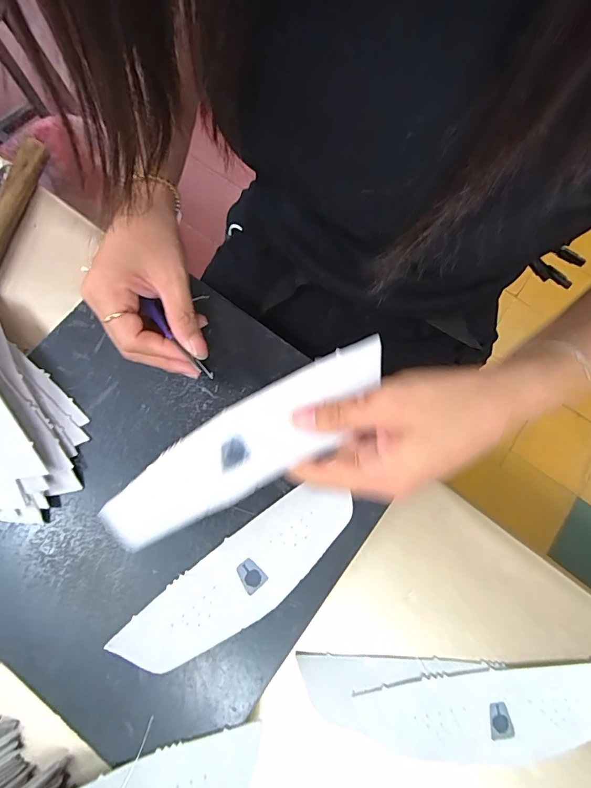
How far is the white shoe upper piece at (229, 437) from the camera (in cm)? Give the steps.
Edge pixels: (102, 524), (380, 373)
Physical span ≈ 18.6 cm
Span in the image = √((380 - 102)² + (524 - 373)²) = 316 px
Focal length ≈ 420 px
Distance from the camera = focal length · physical span / span in the image = 420 · 18.6 / 316 = 24.7 cm
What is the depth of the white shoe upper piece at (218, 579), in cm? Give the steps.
Edge pixels: (132, 664), (350, 494)
Physical span ≈ 19.8 cm
Span in the image = √((350 - 132)² + (664 - 494)²) = 276 px
Distance from the camera = focal length · physical span / span in the image = 420 · 19.8 / 276 = 30.1 cm
